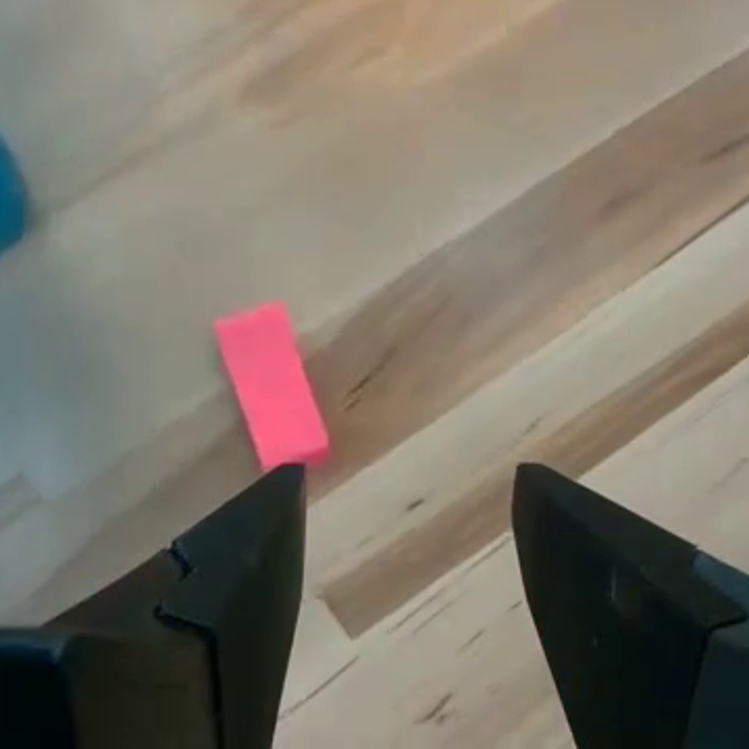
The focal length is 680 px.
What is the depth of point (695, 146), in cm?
22.0
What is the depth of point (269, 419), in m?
0.198
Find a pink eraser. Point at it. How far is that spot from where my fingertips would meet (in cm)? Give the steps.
Where the fingertips would meet: pixel (422, 498), depth ≈ 11.0 cm
Pink eraser: pixel (269, 383), depth ≈ 19.8 cm
Forward = object depth − fingertip depth = 19.8 − 11.0 = 8.8 cm
Right of the fingertips ≈ -3.7 cm
Down from the fingertips ≈ -1.8 cm
Distance = √(forward² + right² + down²) = √(8.8² + (-3.7)² + (-1.8)²) = 9.7 cm
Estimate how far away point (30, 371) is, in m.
0.189
